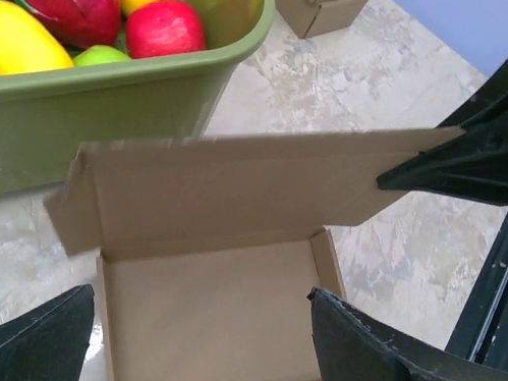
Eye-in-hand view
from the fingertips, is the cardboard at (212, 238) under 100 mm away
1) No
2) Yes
1
